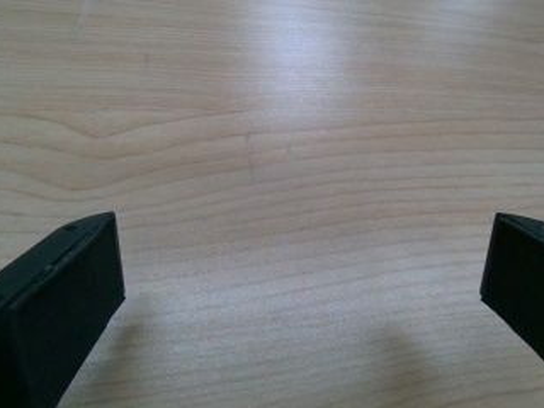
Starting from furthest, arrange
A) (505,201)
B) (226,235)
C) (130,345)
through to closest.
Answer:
1. (505,201)
2. (226,235)
3. (130,345)

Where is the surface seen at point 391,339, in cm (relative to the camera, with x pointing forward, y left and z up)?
(10.8, -3.5, -4.0)

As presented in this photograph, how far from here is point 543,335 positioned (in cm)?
7.6

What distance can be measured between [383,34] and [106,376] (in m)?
0.20

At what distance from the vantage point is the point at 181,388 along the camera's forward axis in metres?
0.10

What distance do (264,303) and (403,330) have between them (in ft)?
0.14

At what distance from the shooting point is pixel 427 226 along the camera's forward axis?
13.3cm

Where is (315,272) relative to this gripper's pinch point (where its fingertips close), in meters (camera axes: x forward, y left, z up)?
(0.004, -0.005, -0.014)

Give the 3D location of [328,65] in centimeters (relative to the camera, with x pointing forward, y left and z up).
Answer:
(18.0, -2.8, 6.8)

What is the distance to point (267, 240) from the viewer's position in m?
0.12

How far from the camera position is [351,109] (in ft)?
0.54

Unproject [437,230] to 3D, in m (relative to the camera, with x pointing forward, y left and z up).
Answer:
(0.132, -0.059, -0.009)

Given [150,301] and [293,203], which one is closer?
[150,301]

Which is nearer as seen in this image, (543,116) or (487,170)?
(487,170)

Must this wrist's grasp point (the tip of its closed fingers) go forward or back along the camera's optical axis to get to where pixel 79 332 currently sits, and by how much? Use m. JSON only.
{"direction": "back", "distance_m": 0.044}

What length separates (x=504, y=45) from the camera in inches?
8.30

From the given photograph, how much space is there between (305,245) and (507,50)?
0.590ft

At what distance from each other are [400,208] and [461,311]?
0.131ft

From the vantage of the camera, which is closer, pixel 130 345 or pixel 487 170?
pixel 130 345

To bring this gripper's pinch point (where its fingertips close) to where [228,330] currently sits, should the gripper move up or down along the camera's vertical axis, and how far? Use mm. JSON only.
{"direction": "down", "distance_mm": 28}

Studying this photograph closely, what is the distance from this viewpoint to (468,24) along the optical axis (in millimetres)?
220

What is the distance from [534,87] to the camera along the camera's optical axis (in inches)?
7.48

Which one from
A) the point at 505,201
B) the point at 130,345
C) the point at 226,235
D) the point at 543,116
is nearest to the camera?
the point at 130,345

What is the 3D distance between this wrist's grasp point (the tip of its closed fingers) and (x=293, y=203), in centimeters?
2.0

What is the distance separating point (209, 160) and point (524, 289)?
0.340 ft

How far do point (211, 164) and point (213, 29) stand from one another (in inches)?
3.51

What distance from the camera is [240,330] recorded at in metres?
0.10
